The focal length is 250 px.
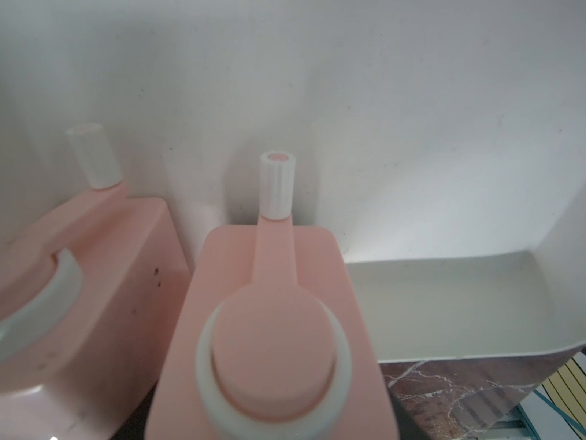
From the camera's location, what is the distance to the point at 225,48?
0.08 meters

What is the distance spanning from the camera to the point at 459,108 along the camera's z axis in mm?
106

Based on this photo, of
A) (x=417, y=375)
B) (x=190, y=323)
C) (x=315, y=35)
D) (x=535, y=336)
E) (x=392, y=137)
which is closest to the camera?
(x=190, y=323)

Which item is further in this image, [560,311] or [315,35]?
[560,311]

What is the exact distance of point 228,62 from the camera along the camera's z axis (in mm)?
85

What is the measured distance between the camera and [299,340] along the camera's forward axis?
0.05 metres

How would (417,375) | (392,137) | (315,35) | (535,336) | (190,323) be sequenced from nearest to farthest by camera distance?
1. (190,323)
2. (315,35)
3. (392,137)
4. (535,336)
5. (417,375)

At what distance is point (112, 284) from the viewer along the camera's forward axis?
70 mm

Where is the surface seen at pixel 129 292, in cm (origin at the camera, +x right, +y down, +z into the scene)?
(-5.3, 2.2, 7.5)

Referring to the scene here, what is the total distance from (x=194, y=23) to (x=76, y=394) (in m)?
0.10

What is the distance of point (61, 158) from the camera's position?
0.307 ft

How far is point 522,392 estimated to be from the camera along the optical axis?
28.7cm

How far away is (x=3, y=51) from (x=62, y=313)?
8.6 cm

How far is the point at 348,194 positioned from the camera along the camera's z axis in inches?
4.80

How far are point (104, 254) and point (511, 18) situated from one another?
15.9 centimetres

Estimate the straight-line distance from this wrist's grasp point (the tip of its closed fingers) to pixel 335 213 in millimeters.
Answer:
68

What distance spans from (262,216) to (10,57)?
0.328 ft

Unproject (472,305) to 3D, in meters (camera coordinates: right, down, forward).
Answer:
(0.102, 0.045, 0.154)

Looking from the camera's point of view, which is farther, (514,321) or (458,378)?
(458,378)

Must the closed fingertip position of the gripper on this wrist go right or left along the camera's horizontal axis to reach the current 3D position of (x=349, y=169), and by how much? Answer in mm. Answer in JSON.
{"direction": "right", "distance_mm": 34}

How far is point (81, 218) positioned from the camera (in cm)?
7.5

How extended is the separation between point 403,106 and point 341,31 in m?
0.04

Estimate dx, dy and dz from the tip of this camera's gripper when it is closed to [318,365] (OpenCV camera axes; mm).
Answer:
(14, -22, -44)

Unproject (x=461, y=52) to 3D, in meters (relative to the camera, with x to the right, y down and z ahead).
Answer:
(0.060, -0.056, 0.095)

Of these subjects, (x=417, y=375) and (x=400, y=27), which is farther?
(x=417, y=375)

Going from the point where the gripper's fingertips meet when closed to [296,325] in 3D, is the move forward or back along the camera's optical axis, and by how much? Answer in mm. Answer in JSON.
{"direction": "back", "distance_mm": 40}

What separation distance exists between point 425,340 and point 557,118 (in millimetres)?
110
